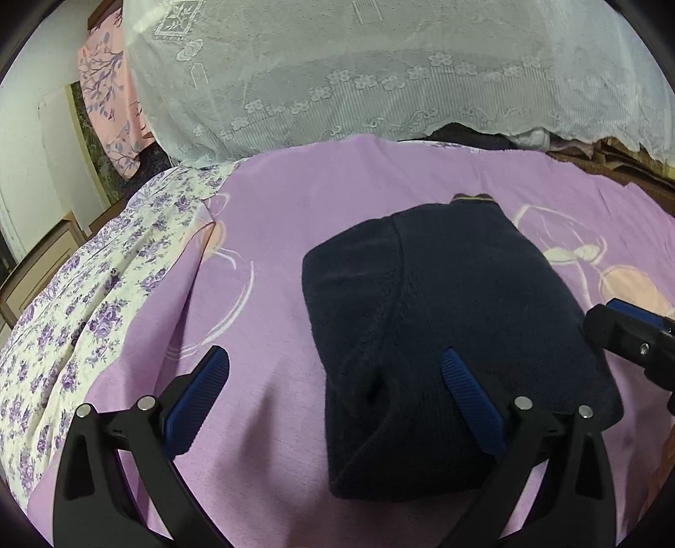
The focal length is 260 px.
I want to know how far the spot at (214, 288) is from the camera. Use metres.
It's about 0.239 metres away.
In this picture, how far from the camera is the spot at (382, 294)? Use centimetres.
The camera is 14.9 centimetres from the spot at (382, 294).
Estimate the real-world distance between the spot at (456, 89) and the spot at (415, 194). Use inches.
Roughly 14.4 inches.
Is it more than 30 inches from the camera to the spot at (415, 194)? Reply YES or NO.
NO
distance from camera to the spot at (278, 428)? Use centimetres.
Approximately 13.3 centimetres.
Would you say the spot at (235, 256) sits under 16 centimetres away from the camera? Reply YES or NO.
NO
